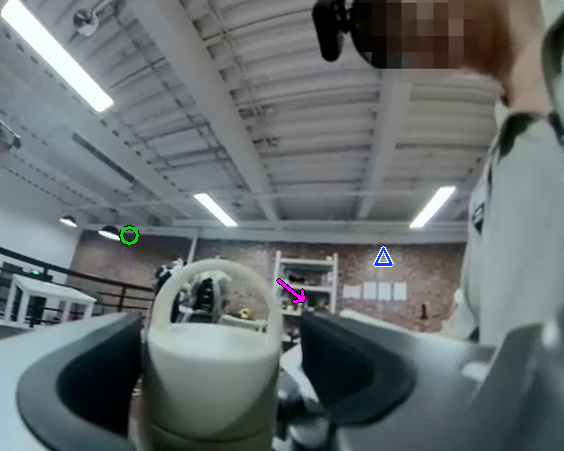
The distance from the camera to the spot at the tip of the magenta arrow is 3.6 m.
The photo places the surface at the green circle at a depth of 4.6 m.
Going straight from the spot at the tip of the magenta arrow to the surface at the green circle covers 4.6 m.
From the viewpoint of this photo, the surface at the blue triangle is 3.9 m away.
